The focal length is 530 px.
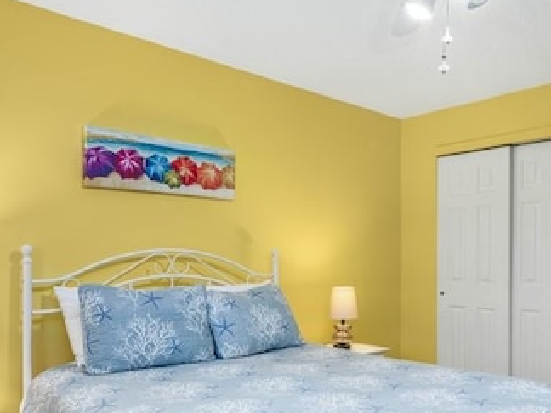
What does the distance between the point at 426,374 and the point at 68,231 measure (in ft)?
6.24

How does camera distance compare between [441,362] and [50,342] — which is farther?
[441,362]

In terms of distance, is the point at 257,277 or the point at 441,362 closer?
the point at 257,277

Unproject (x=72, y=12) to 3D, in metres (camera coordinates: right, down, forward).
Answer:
(-1.01, -0.96, 2.86)

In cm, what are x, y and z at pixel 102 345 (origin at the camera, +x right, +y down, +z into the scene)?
(-73, 61, 229)

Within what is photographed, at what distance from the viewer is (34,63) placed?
2.77m

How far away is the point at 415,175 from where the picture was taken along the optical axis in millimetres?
4511

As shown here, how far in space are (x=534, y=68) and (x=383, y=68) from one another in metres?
0.97

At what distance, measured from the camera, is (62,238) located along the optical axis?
109 inches

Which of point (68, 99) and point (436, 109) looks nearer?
point (68, 99)

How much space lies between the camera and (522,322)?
370 centimetres

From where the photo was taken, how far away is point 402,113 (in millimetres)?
4488

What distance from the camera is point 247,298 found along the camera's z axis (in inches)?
110

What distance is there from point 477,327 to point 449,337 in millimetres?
267

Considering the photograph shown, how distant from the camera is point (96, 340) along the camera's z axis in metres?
2.29

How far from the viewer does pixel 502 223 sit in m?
3.87

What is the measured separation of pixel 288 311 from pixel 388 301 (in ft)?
5.66

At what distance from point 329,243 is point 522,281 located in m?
1.46

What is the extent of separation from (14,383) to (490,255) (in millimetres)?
3232

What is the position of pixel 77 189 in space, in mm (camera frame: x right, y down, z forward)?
(-1016, -75, 2855)

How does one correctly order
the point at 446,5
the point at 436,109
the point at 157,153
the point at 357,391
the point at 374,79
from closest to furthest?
the point at 357,391 < the point at 446,5 < the point at 157,153 < the point at 374,79 < the point at 436,109

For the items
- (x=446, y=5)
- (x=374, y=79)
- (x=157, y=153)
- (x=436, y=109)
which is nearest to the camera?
(x=446, y=5)

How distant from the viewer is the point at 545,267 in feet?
11.8
